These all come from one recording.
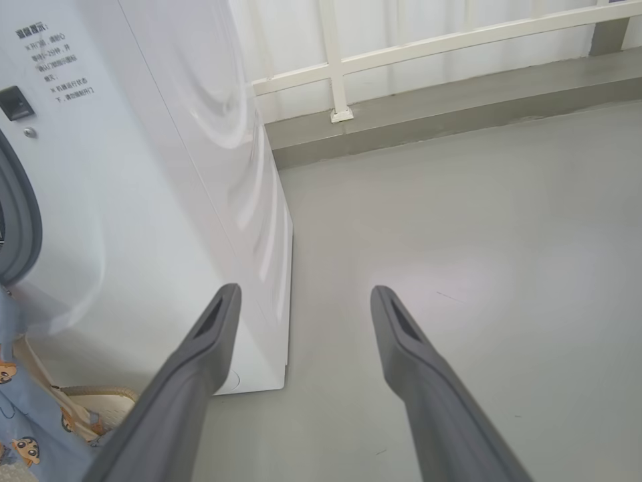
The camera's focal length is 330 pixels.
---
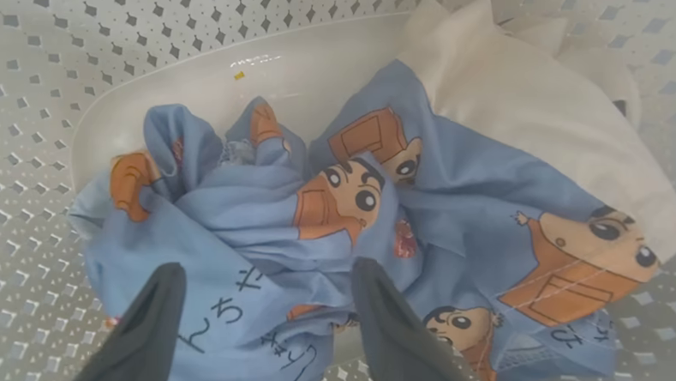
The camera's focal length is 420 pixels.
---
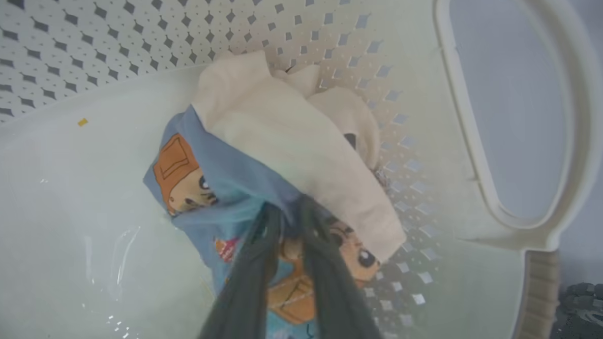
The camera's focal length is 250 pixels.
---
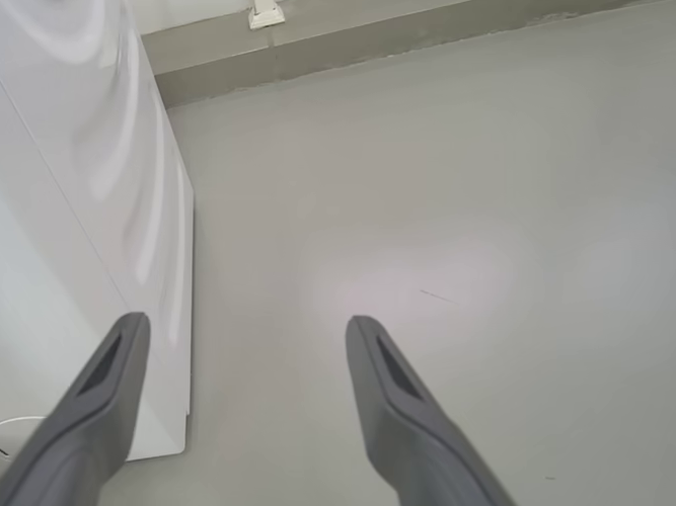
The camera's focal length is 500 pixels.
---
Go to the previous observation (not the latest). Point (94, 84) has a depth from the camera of 14.0 cm.
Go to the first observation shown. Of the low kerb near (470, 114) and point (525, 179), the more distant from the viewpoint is the low kerb near (470, 114).
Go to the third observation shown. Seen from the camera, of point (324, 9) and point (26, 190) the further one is point (26, 190).
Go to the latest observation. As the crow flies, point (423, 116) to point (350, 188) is 20.0 cm.
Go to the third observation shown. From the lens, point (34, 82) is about 11.5 cm away.
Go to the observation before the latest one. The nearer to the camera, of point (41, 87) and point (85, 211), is point (41, 87).
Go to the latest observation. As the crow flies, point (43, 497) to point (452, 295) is 54.3 cm.
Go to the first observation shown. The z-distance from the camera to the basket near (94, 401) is 40.8 cm.
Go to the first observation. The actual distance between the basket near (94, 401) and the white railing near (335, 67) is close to 97.5 cm.
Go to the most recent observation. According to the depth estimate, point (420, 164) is 74.3 cm from the camera.
